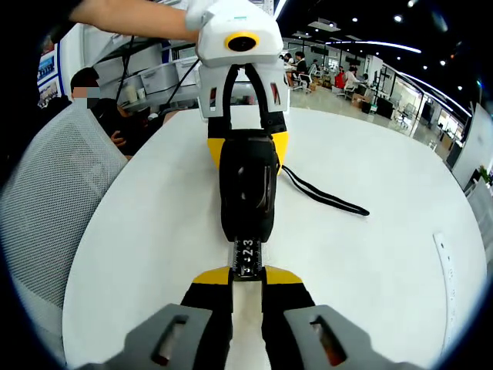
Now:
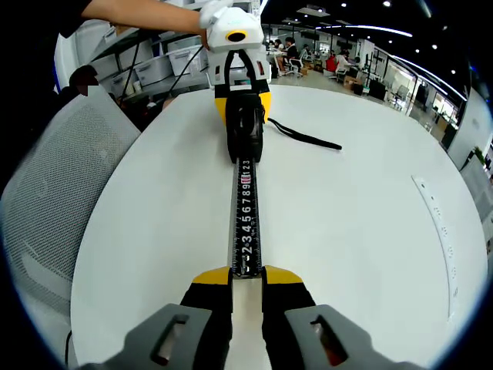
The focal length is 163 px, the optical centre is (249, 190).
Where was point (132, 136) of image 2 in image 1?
[119, 163]
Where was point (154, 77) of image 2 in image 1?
[159, 85]
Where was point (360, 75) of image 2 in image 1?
[369, 93]
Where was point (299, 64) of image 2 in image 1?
[308, 79]
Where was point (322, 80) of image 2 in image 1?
[330, 97]
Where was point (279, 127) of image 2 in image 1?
[294, 177]
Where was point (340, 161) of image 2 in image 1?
[365, 231]
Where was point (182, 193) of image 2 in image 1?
[166, 273]
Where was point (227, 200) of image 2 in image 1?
hidden
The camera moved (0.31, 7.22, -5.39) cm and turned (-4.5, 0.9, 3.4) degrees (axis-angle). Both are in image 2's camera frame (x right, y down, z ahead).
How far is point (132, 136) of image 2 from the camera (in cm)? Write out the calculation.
Same point in image 1: (119, 163)
Lens distortion: too large to triangulate
Depth by eye ~ 29.6 cm
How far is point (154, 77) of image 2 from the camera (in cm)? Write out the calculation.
Same point in image 1: (159, 85)
Lens distortion: too large to triangulate
Depth by eye ~ 93.9 cm
